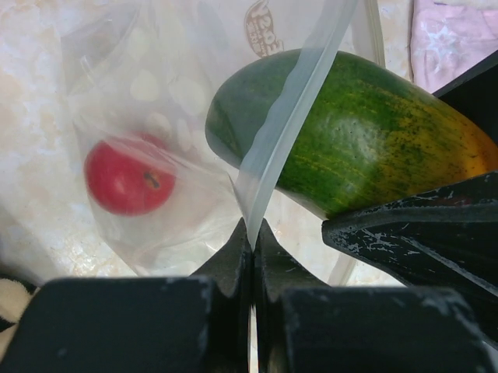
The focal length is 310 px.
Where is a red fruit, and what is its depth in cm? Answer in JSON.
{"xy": [130, 178], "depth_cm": 31.5}
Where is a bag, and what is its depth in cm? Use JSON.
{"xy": [145, 67], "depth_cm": 32.1}
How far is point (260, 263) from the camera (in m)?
0.091
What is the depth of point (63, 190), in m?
0.314
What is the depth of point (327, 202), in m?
0.112
